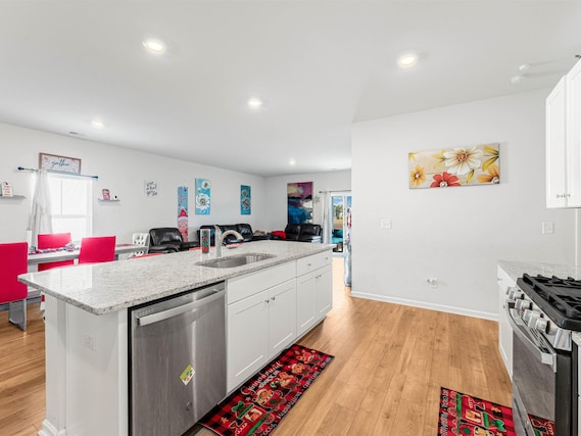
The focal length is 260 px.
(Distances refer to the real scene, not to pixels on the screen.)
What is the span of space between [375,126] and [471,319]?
274 cm

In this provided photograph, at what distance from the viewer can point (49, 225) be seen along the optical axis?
13.4 feet

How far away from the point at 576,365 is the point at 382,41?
7.16 ft

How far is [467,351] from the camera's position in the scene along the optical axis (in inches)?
93.8

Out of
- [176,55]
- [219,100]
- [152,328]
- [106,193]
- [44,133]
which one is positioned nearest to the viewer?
[152,328]

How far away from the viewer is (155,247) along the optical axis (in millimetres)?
5436

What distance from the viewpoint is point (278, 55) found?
2.20 m

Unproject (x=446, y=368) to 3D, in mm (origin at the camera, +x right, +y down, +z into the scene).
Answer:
(1262, 1216, 2127)

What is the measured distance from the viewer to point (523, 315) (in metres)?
1.23

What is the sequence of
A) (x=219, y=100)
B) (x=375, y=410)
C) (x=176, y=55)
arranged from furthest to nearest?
(x=219, y=100)
(x=176, y=55)
(x=375, y=410)

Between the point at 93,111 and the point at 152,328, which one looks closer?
the point at 152,328

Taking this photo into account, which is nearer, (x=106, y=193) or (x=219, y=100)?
(x=219, y=100)

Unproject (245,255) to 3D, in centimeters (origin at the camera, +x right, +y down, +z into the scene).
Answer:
(-43, 36, 249)

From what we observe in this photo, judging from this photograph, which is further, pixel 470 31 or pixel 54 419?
pixel 470 31

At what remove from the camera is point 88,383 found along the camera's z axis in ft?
4.02

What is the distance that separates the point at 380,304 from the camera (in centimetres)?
358

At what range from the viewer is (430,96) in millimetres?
3002

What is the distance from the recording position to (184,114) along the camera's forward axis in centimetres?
347

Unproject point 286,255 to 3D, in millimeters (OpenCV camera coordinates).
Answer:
(-40, 345, 2365)

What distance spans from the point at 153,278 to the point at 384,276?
10.2 feet

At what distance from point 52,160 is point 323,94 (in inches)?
175

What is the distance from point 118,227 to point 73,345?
4464 millimetres

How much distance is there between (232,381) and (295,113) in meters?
3.09
